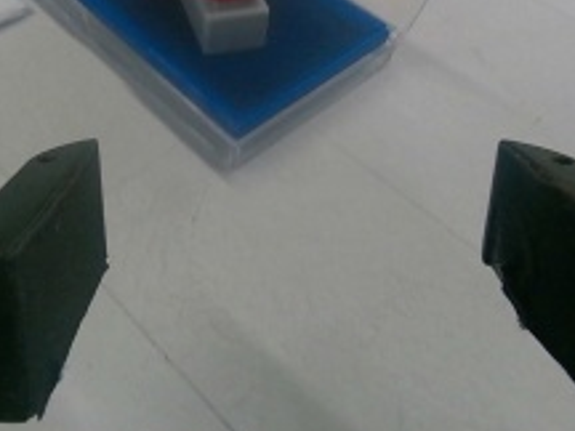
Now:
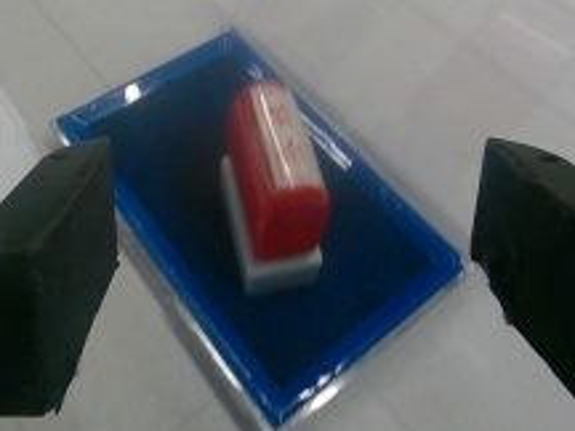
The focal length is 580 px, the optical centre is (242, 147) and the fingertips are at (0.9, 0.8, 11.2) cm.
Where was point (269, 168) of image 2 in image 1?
out of view
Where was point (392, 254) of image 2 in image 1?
[329, 25]
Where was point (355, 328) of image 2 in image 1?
[302, 75]
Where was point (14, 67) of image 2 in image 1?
out of view
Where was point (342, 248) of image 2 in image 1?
[286, 25]
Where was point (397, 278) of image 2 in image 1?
[335, 42]
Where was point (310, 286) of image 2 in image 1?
[259, 48]
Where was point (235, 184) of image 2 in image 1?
out of view
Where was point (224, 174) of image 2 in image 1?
out of view
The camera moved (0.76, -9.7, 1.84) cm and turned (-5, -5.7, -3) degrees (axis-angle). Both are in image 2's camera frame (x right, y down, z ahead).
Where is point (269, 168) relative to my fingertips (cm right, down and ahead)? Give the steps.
Match in image 1: out of view, so can't triangulate
Estimated depth ~ 15.2 cm
Right of the camera = (x - centre x) * depth / focal length = (269 - 242) * 15.2 / 580 = 0.7 cm
Down from the camera = (y - centre y) * depth / focal length = (168 - 147) * 15.2 / 580 = 0.6 cm
From the fingertips = (right, down, depth) - fingertips = (0.7, 0.6, 15.2) - (0.9, 0.8, 11.2) = (-0.2, -0.2, 4.0) cm
Would closing now pinch that exact spot? no
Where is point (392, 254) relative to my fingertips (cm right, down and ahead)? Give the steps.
Match in image 1: (329, 25)
Lens distortion: small
Without the rotation = (329, 25) rotated by (5, 5.7, 3) degrees = (400, -26)
Disparity in y = -26 - 254 = -280 px
Pixels from centre = -26 - 147 = -173 px
Depth = (focal length * move down - pixels from centre * move ahead) / disparity = (580 * (-9.7) - (-173) * 1.84) / (-280) = (-5626 - (-318.32)) / (-280) = -5307.68 / (-280) = 19.0 cm
Right of the camera = (x - centre x) * depth / focal length = (392 - 242) * 19.0 / 580 = 4.9 cm
Down from the camera = (y - centre y) * depth / focal length = (254 - 147) * 19.0 / 580 = 3.5 cm
From the fingertips = (right, down, depth) - fingertips = (4.9, 3.5, 19.0) - (0.9, 0.8, 11.2) = (4.0, 2.7, 7.8) cm
Would closing now pinch that exact spot? no
